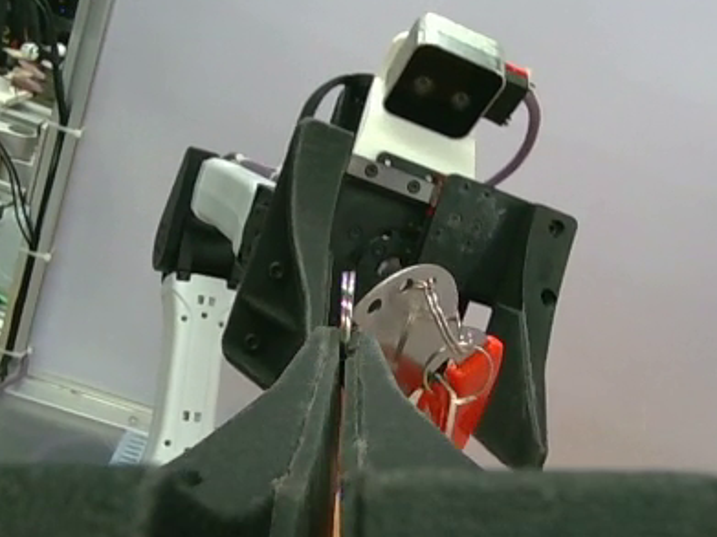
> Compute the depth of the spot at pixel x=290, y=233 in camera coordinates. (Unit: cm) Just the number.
26.2
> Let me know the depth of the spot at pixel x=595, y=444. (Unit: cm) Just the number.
96.4
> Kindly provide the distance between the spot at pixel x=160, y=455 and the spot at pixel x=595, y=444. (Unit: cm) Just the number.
61.5
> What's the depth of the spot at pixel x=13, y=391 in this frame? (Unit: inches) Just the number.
34.8
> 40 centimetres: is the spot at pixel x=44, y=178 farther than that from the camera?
yes
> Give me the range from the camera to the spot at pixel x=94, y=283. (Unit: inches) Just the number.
34.5
